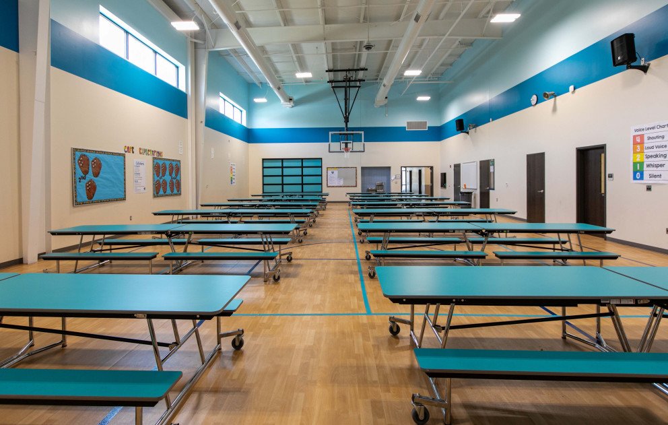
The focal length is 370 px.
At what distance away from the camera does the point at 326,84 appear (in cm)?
1747

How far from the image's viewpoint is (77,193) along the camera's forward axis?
6273 mm

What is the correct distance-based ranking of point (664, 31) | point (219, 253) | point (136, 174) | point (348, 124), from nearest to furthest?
point (219, 253) < point (664, 31) < point (136, 174) < point (348, 124)

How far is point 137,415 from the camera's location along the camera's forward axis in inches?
52.6

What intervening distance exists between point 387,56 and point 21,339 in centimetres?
1333

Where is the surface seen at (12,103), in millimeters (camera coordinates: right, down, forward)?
(-4481, -1520, 5098)

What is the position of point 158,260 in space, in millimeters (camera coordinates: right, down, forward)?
(-2626, 726, 5477)

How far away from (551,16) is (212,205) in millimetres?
9238

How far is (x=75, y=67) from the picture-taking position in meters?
6.25

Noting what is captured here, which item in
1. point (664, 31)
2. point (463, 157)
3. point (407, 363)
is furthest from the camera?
point (463, 157)

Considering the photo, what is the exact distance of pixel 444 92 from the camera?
16828mm

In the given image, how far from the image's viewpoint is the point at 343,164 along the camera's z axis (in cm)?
1784

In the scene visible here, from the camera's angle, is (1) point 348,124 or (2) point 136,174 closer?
(2) point 136,174

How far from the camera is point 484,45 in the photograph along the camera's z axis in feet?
39.5

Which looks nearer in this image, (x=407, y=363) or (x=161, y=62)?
(x=407, y=363)

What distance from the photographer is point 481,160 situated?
41.6 ft

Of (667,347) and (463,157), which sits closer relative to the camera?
(667,347)

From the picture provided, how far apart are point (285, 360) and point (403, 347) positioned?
0.81 m

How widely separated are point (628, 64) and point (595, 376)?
6517mm

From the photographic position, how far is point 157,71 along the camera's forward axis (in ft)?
30.4

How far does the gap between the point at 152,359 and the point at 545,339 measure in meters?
2.75

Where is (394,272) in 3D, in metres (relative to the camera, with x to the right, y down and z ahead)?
(0.36, 0.36, 2.21)

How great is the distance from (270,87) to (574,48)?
1285cm
